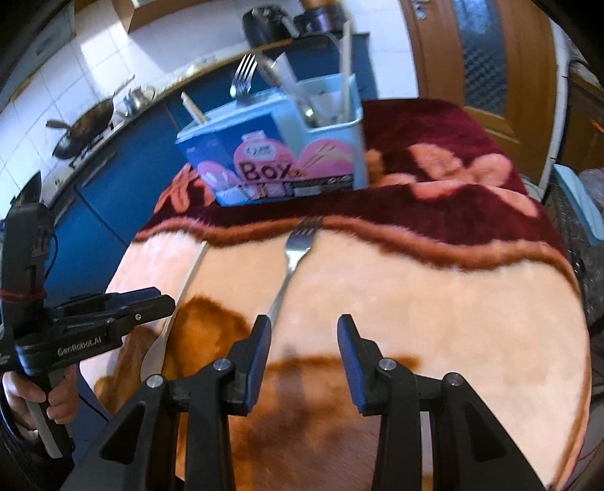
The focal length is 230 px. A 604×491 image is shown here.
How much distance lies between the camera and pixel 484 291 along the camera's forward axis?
12.4cm

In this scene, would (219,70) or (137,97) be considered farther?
(137,97)

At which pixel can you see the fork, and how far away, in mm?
(291, 264), 186 mm

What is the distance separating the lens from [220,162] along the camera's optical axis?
8.20 inches

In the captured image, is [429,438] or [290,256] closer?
[429,438]

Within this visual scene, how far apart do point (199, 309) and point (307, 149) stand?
0.171 metres

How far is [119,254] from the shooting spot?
613 millimetres

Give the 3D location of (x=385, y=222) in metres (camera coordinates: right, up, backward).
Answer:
(0.070, 0.033, -0.183)

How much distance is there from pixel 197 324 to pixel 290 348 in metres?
0.090

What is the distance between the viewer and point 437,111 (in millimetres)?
295

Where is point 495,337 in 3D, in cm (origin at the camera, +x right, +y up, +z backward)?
(12.3, -4.8, -10.4)

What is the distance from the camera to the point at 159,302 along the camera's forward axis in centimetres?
16.3

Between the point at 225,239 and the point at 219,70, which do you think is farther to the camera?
the point at 219,70

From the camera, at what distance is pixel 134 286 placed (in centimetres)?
24.9

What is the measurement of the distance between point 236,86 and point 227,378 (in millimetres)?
272

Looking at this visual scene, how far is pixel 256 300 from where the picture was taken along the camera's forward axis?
0.585 ft

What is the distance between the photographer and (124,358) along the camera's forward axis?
0.602ft

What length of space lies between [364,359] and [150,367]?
0.193 m
